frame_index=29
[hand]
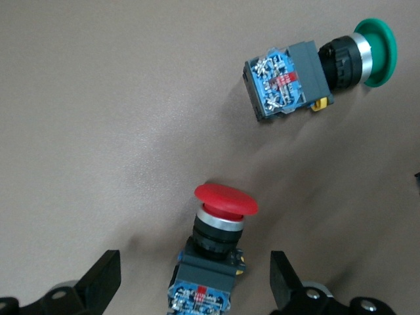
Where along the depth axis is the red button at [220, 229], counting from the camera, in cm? Around 14.2 centimeters
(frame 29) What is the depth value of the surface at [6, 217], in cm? Around 17.1 centimeters
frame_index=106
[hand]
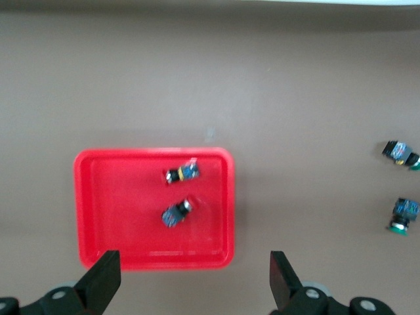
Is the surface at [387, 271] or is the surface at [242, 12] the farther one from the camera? The surface at [387, 271]
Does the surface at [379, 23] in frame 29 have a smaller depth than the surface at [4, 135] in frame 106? Yes
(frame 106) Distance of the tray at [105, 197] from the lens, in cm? Around 56.2 centimeters
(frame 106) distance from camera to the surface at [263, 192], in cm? Around 57.4 centimeters
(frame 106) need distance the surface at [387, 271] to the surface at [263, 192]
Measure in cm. Around 36.8 centimeters
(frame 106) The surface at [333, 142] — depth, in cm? Around 56.5 centimeters
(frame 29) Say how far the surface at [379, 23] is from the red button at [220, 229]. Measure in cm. Around 14.4 centimeters
